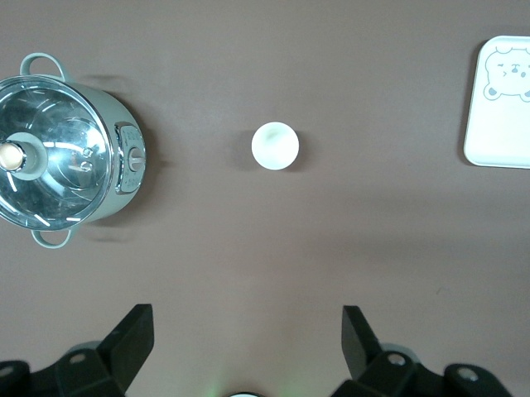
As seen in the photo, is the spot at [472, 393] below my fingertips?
yes
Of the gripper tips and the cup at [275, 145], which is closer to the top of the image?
the cup at [275, 145]
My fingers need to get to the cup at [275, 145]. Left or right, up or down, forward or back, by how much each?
right by 2.2 cm, then up by 12.2 cm, then forward by 38.2 cm
